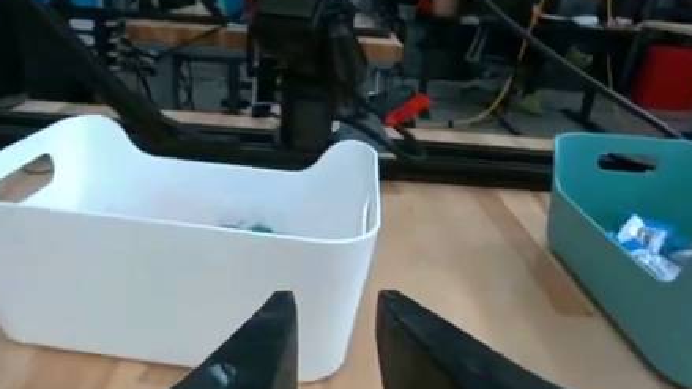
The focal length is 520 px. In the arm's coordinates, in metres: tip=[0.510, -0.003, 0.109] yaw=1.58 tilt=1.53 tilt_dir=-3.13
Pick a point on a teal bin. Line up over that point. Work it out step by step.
Teal bin: at (681, 268)
Where the gripper would land: below the picture
Offset right in the picture ≈ 0.169 m
Offset up in the picture ≈ 0.117 m
Picture right, in the arm's axes = (cos(yaw), sin(yaw)) = (cos(1.58), sin(1.58)) = (-0.009, 1.000)
Picture up, in the arm's axes = (-sin(yaw), cos(yaw)) = (-1.000, -0.009)
Move = offset right × picture right + offset up × picture up = 0.169 × (-0.009, 1.000) + 0.117 × (-1.000, -0.009) = (-0.119, 0.168) m
New position = tip + move = (0.510, -0.003) + (-0.119, 0.168) = (0.391, 0.165) m
Distance to move = √((-0.119)² + 0.168²) = 0.206 m
Lined up to begin with (within 0.02 m)? 0.206 ≥ 0.02, so no
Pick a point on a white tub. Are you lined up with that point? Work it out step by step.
White tub: at (164, 243)
Where the gripper would land: below the picture
Offset right in the picture ≈ -0.063 m
Offset up in the picture ≈ 0.095 m
Picture right, in the arm's axes = (cos(yaw), sin(yaw)) = (cos(1.58), sin(1.58)) = (-0.009, 1.000)
Picture up, in the arm's axes = (-sin(yaw), cos(yaw)) = (-1.000, -0.009)
Move = offset right × picture right + offset up × picture up = -0.063 × (-0.009, 1.000) + 0.095 × (-1.000, -0.009) = (-0.094, -0.064) m
New position = tip + move = (0.510, -0.003) + (-0.094, -0.064) = (0.416, -0.067) m
Distance to move = √((-0.094)² + (-0.064)²) = 0.114 m
Lined up (within 0.02 m)? 0.114 ≥ 0.02, so no
